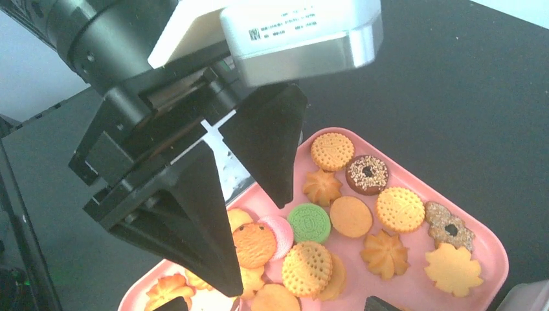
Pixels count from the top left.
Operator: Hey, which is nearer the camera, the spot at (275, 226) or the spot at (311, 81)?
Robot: The spot at (275, 226) is closest.
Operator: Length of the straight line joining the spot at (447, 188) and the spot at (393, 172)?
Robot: Approximately 5.7 centimetres.
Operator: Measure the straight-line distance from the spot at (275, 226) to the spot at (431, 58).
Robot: It comes to 33.6 centimetres.
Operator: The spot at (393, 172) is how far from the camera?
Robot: I'd say 30.3 centimetres.
